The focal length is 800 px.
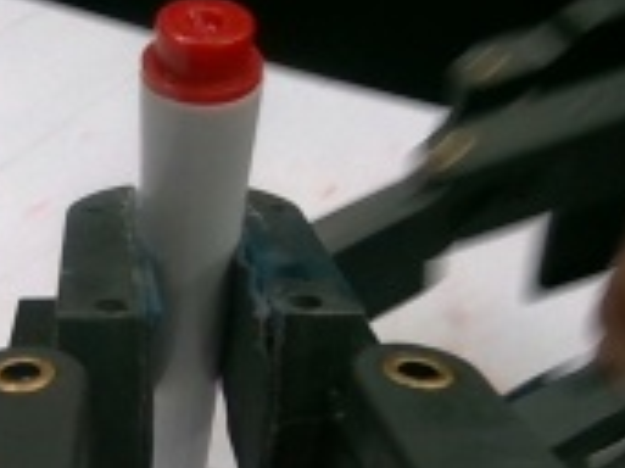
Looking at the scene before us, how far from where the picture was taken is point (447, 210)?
14.5cm

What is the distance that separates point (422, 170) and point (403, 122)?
0.338 metres

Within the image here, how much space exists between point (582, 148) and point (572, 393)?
54 mm

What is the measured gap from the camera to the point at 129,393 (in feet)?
0.260

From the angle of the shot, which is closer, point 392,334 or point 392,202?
point 392,202

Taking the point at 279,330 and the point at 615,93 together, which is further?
the point at 615,93

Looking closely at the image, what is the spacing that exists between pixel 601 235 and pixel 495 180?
4.8 centimetres

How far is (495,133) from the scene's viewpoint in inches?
5.85

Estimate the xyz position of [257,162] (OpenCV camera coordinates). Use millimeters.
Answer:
(-29, -36, 412)

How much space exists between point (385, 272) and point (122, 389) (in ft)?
0.226

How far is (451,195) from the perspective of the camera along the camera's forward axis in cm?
14.3

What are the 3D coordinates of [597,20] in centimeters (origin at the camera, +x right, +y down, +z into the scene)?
(4.9, -3.8, 16.1)

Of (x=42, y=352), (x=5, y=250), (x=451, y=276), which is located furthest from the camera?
(x=451, y=276)

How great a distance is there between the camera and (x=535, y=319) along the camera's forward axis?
0.344 meters

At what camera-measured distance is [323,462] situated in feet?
0.289

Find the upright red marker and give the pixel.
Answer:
[199, 199]

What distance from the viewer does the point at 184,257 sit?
93 mm

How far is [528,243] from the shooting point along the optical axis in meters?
0.395
